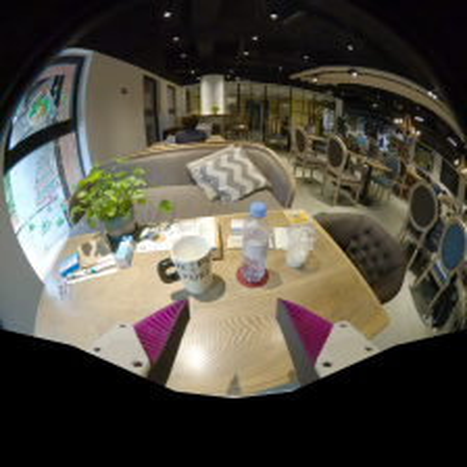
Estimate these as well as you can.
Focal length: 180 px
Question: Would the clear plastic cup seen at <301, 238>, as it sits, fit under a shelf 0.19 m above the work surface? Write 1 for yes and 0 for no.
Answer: 1

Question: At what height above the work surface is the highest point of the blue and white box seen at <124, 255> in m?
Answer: 0.040 m.

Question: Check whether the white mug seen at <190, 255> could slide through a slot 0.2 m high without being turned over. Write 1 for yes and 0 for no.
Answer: 1

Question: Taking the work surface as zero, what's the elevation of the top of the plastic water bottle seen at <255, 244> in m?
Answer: 0.212 m.

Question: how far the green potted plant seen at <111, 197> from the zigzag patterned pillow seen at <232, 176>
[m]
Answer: 0.947 m.

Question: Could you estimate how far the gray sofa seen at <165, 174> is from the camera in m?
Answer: 1.460 m.

